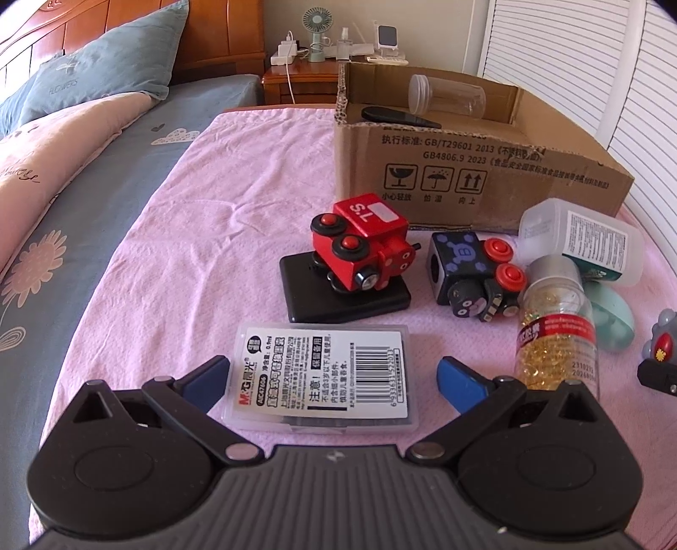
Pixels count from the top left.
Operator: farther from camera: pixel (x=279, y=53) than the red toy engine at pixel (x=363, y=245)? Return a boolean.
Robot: true
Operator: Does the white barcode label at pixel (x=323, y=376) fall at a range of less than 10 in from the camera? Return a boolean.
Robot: true
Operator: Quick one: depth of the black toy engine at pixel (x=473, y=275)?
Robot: 6.2 in
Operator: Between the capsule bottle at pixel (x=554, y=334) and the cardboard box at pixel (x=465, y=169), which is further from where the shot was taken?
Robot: the cardboard box
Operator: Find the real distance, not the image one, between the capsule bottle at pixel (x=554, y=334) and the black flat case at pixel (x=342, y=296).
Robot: 4.4 in
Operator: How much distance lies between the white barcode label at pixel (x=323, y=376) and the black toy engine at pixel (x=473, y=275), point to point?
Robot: 3.7 in
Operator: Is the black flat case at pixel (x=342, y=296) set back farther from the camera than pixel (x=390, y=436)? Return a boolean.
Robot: true
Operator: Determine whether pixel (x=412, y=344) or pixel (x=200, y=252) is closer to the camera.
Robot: pixel (x=412, y=344)
